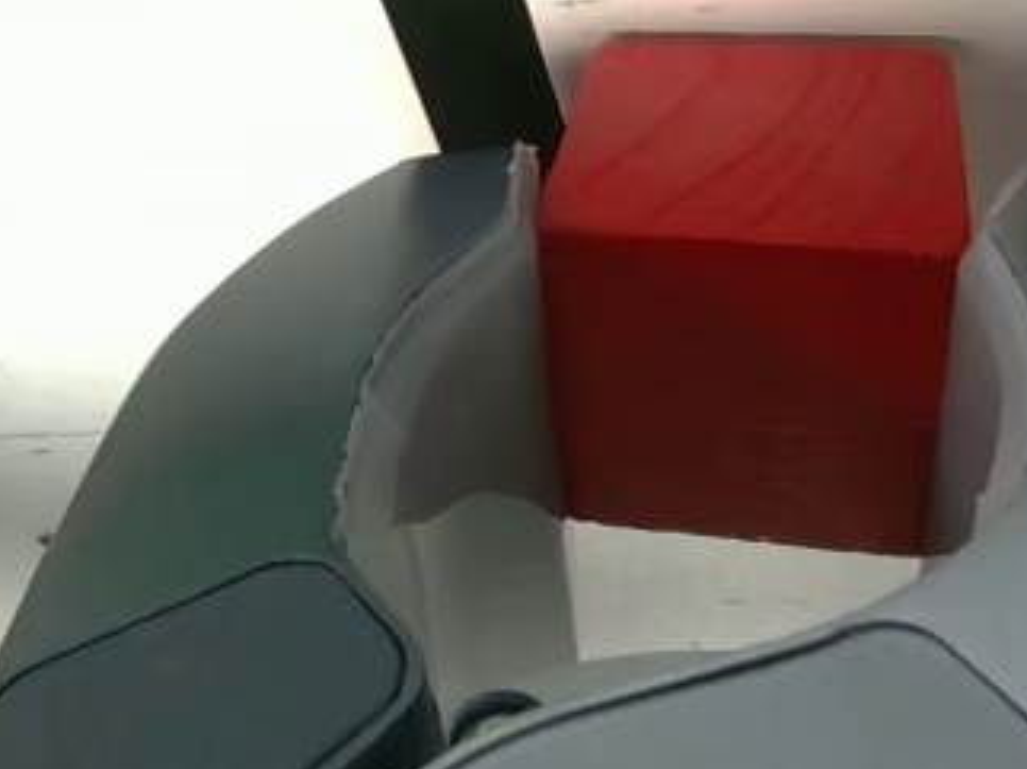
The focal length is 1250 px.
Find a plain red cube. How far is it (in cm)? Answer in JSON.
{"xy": [754, 215], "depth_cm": 11.4}
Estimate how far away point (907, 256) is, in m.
0.108
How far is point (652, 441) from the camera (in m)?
0.123
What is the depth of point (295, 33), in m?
0.160
